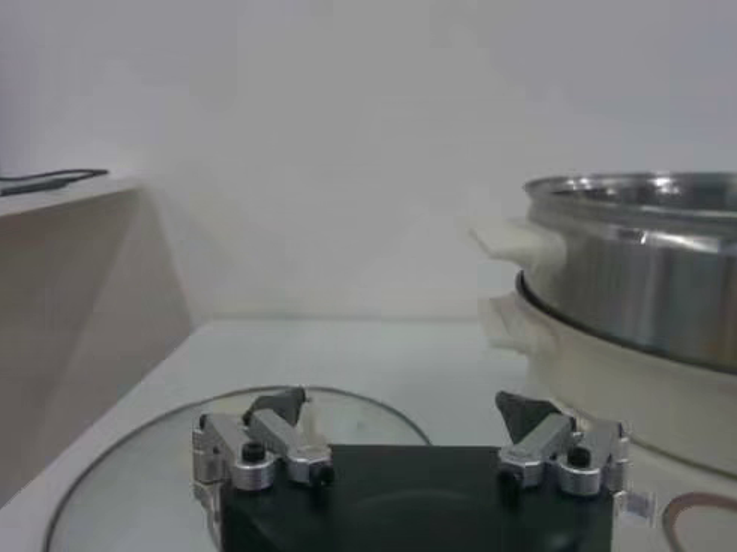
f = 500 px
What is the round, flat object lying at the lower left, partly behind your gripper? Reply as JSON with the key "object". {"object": "glass lid"}
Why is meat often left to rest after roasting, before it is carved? So it keeps its juices
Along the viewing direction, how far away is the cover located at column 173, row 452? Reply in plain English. The depth is 44.4 cm.
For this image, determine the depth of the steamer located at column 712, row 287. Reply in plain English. It's about 21.4 cm away.
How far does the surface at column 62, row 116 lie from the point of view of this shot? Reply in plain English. The surface at column 62, row 116 sits about 68.4 cm away.
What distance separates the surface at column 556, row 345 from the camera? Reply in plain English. The camera is 29.8 cm from the surface at column 556, row 345.
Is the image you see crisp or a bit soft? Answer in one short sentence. The image is a bit soft and lacks fine detail.
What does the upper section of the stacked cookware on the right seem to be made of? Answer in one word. Metal
